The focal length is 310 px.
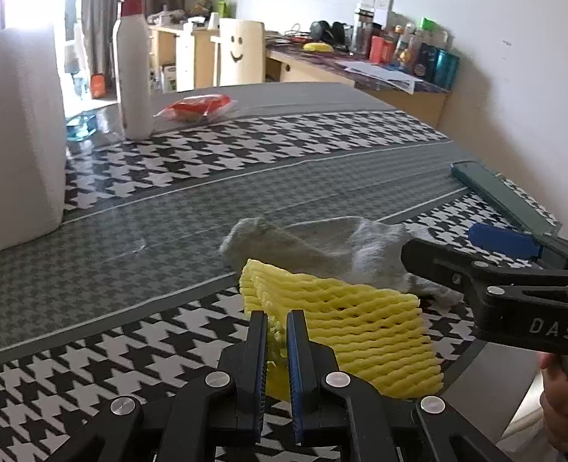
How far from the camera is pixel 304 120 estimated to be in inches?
16.12

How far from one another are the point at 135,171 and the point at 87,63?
349.1 centimetres

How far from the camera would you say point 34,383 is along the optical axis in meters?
0.11

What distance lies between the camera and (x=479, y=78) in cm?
87.9

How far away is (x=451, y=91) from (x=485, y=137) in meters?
0.22

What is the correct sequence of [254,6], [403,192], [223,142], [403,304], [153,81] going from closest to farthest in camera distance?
[403,304]
[403,192]
[223,142]
[254,6]
[153,81]

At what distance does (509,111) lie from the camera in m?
0.83

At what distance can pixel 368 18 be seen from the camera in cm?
98.5

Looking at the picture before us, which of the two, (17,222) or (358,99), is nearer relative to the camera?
(17,222)

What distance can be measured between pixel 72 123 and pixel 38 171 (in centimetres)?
19.1

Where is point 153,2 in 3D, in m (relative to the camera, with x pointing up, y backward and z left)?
(2.600, -2.543, 1.443)

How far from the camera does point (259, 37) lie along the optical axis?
2.990 ft

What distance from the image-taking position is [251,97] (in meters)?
0.46

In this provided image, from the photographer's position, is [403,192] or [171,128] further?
[171,128]

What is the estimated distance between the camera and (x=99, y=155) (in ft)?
0.94

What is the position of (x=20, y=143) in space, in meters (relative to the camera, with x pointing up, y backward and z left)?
(0.059, -0.140, 0.171)

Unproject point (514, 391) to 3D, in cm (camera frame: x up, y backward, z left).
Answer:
(-10.5, -14.2, -15.5)

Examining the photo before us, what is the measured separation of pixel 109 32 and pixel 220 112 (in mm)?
3403

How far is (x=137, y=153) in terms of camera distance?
29.5 centimetres

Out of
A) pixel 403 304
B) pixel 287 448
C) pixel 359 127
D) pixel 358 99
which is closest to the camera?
pixel 287 448

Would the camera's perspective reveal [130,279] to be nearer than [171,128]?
Yes

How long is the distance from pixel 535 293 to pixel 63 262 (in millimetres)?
264

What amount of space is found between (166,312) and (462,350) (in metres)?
0.19
